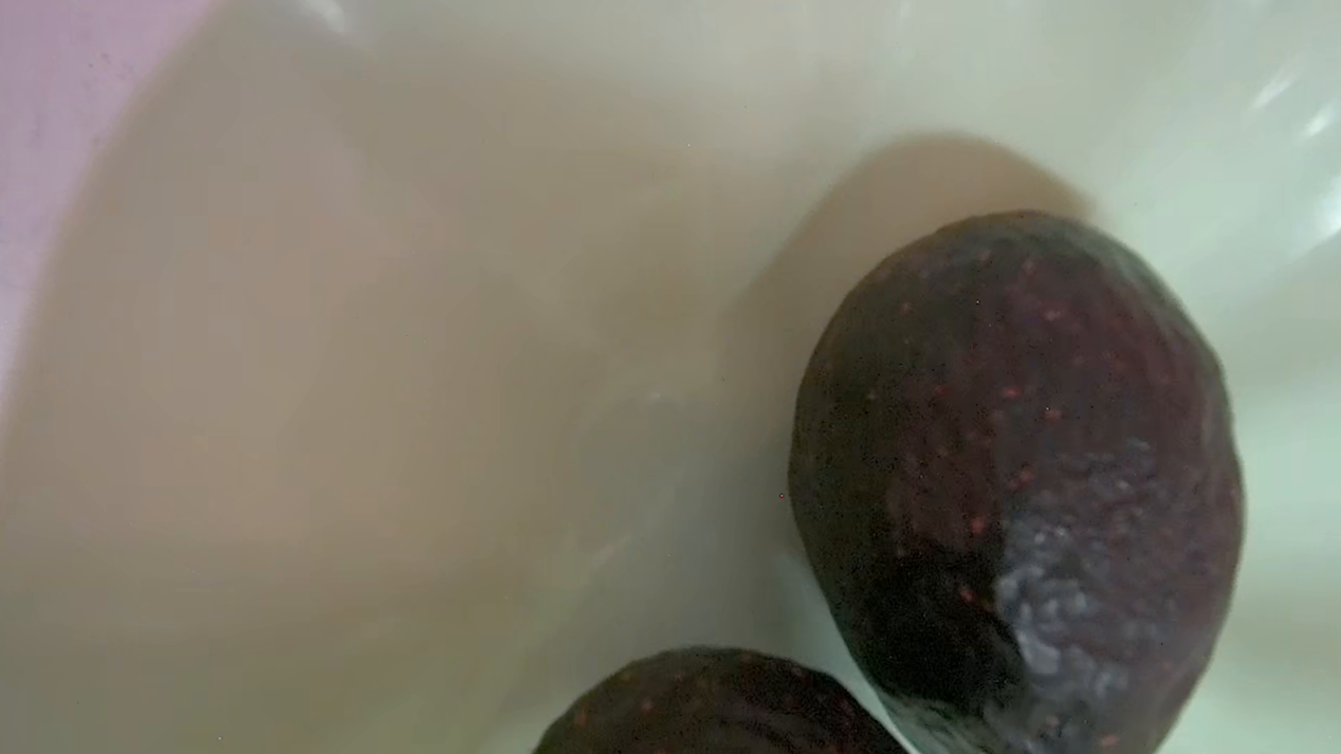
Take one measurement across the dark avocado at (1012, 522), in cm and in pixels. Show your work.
True size ≈ 6.3 cm
Endpoints: (832, 613), (1230, 414)
Size in the image = √((1230 − 832)² + (613 − 414)²) = 445 px
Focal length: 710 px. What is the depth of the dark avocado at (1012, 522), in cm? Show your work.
Distance = focal length × true size ÷ size in the image = 710 × 6.3 ÷ 445 = 10.1 cm
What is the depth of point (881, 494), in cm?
9.8
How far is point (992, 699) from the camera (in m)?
0.10
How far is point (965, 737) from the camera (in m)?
0.10
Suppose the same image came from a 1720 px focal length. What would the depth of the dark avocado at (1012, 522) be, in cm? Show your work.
Distance = focal length × true size ÷ size in the image = 1720 × 6.3 ÷ 445 = 24.4 cm
